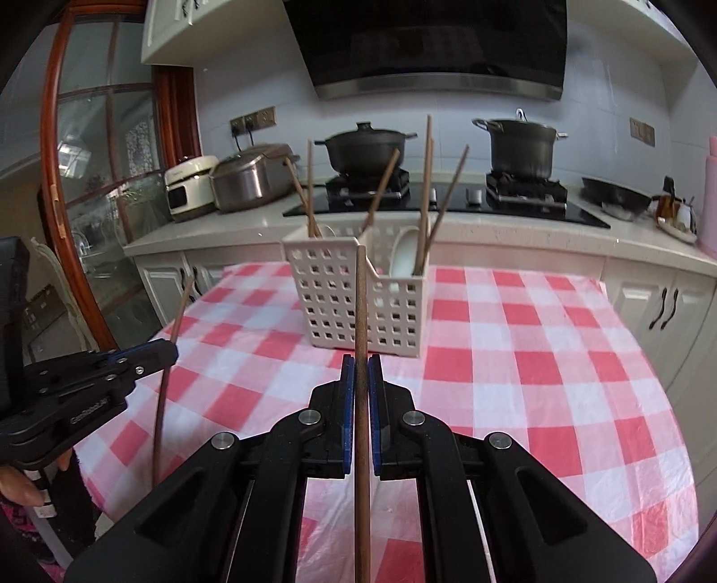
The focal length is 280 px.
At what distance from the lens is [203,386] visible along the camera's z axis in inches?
11.83

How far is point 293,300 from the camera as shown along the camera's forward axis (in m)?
0.473

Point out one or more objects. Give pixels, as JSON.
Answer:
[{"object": "chopstick", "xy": [361, 305]}]

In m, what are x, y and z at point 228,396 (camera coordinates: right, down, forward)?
(-0.156, 0.118, 0.287)

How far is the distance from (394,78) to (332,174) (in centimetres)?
48.5

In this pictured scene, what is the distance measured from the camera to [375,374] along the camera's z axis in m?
0.107

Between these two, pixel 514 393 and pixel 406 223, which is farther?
pixel 406 223

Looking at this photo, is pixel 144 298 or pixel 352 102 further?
pixel 144 298

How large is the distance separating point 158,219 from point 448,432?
1697 mm

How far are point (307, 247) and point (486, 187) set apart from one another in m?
0.779

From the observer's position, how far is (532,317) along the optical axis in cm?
35.4

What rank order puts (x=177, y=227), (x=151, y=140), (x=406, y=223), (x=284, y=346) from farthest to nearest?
(x=151, y=140), (x=177, y=227), (x=284, y=346), (x=406, y=223)

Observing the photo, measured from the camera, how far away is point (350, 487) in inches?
7.42

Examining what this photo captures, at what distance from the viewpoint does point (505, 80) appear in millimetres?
620

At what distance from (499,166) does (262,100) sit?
1019mm

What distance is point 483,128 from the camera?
63.4cm

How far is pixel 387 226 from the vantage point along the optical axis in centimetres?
32.5

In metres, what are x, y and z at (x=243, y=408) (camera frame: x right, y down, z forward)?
(-0.130, 0.124, 0.270)
